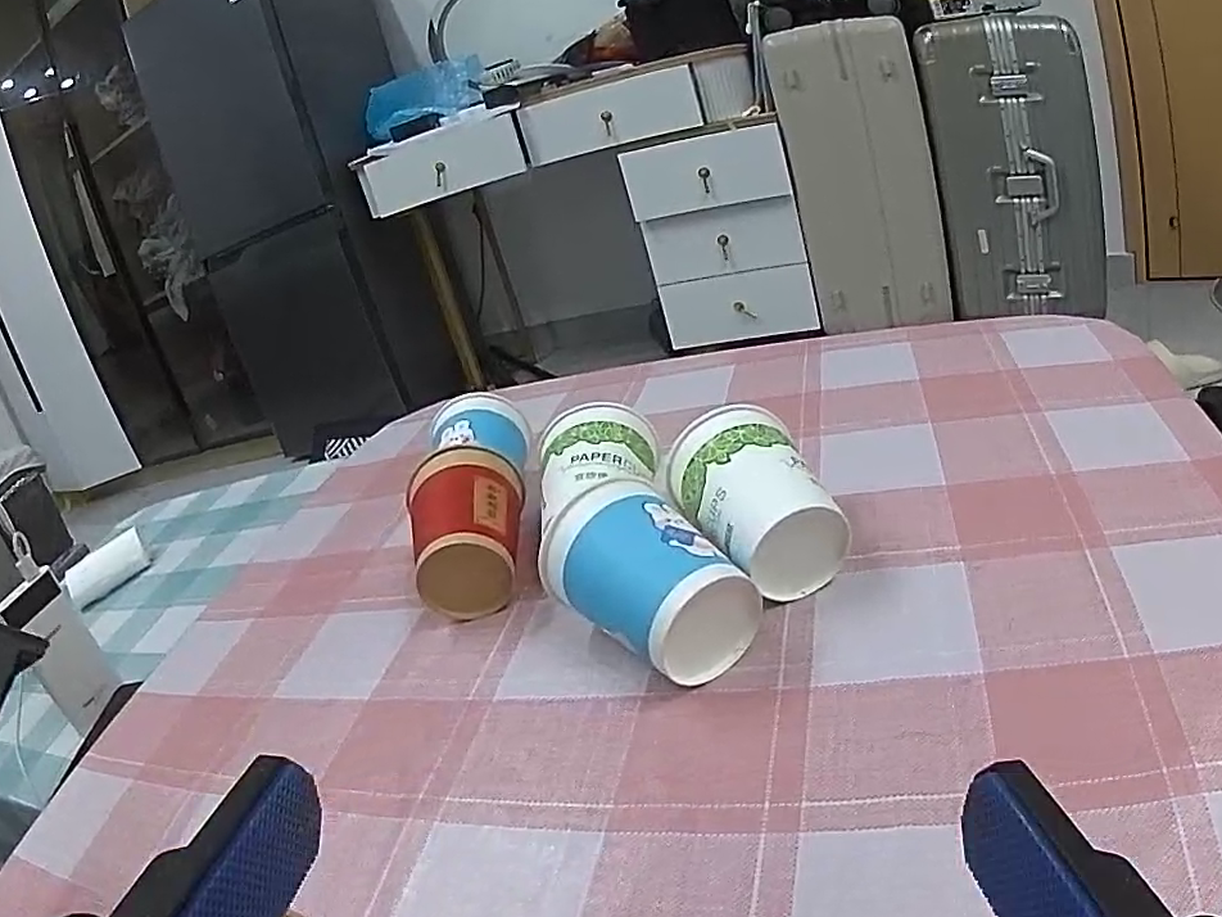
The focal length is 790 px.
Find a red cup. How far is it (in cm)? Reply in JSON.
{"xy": [465, 502], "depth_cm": 43.4}
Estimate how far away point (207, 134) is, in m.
1.807
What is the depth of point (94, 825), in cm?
36.1
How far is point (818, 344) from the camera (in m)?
0.658
